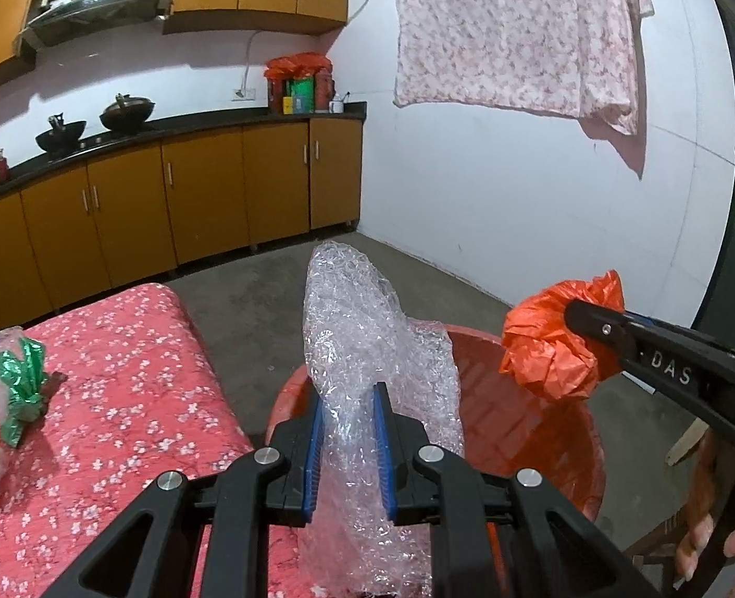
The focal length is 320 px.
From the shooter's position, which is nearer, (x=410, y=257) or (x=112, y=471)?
(x=112, y=471)

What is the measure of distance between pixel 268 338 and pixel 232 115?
5.058 ft

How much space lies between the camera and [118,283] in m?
1.237

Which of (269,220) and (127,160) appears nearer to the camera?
(127,160)

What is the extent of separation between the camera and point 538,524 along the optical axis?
4.8 centimetres

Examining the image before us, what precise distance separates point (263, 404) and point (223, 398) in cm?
67.6

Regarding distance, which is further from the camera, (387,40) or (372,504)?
(387,40)

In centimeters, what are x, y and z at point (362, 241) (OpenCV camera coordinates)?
(-2.7, -35.4, 194.9)

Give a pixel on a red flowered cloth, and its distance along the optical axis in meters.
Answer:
(132,369), 0.244 meters

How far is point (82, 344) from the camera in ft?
0.861

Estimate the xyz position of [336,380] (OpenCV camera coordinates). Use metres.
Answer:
(-0.011, 0.030, 0.115)

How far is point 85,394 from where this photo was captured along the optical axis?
20.4 centimetres

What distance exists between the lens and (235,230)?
1563 mm

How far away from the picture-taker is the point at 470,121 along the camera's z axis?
1.231 metres

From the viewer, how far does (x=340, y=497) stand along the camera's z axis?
0.309 ft

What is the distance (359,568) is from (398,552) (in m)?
0.017

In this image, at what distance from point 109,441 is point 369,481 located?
0.222 metres

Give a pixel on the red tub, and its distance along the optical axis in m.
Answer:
[548,432], 0.270 m

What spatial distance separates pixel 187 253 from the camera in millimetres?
1439

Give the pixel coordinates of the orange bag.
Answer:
[555,349]

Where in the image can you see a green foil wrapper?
(22, 386)
